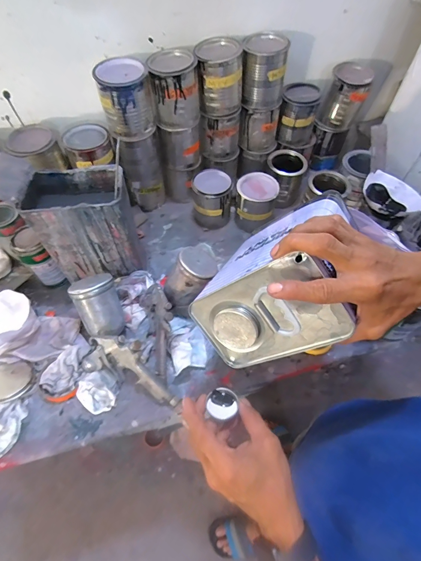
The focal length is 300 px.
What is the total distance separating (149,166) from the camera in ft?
2.340

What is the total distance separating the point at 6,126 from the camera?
647 millimetres

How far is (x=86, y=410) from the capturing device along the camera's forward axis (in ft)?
1.757

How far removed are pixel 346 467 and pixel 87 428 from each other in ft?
1.357

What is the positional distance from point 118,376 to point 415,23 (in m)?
1.019

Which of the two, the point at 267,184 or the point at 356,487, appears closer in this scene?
the point at 356,487

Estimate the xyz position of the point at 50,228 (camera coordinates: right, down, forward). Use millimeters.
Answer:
(-273, -89, 510)

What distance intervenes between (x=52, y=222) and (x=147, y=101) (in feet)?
1.036

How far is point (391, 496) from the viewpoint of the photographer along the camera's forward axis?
0.912ft

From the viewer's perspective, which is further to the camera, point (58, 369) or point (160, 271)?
point (160, 271)

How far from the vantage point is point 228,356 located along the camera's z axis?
0.375 metres

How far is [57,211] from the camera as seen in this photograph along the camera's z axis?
1.579 ft

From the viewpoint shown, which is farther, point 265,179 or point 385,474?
point 265,179

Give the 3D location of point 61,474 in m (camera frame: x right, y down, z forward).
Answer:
(-0.555, 0.725, 1.114)

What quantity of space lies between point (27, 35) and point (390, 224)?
807 mm

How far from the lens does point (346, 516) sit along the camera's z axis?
315 mm

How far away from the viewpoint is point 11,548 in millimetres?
1029

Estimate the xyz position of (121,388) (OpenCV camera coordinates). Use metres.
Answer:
(-0.167, 0.203, 0.562)

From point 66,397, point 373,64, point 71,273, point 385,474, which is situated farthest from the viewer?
point 373,64

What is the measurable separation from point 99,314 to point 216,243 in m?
0.349

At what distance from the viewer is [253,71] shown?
0.636 m

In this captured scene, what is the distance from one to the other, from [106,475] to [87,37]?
1344mm

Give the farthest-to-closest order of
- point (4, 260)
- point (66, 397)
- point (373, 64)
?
point (373, 64)
point (4, 260)
point (66, 397)
